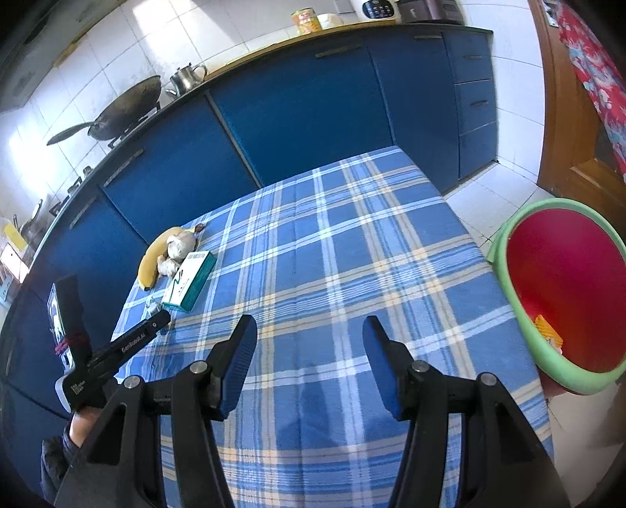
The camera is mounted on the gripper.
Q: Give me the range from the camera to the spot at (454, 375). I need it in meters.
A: The spot at (454, 375) sits about 0.133m away.
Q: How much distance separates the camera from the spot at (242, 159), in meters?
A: About 0.584m from the camera.
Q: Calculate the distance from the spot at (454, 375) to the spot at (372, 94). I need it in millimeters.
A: Around 742mm, point to point.
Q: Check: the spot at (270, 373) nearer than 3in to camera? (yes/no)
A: No
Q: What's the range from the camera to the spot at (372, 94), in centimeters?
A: The depth is 58.8cm.
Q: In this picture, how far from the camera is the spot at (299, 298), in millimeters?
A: Its depth is about 229mm.
